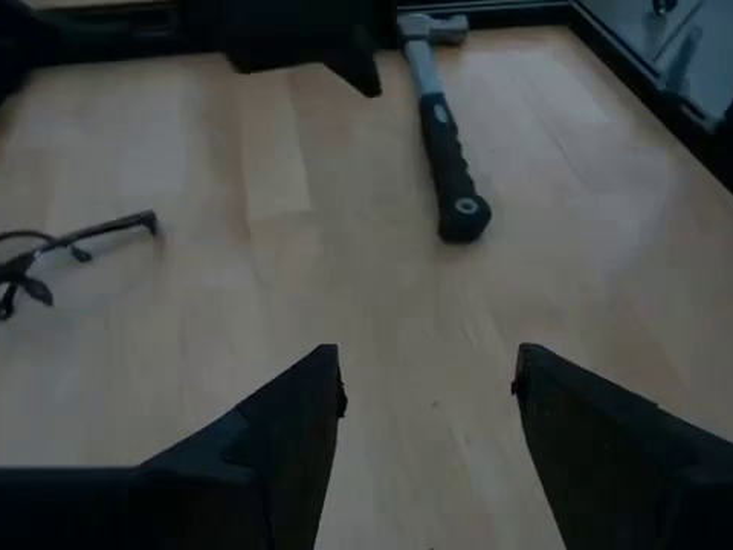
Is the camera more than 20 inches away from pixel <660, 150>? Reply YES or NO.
NO.

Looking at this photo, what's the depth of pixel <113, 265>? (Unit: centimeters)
30.4 centimeters.

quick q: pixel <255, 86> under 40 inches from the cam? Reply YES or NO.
YES.

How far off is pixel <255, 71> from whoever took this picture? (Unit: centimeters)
25.0 centimeters.

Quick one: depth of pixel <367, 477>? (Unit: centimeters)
22.7 centimeters.

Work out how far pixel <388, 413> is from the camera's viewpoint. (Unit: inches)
9.7 inches.

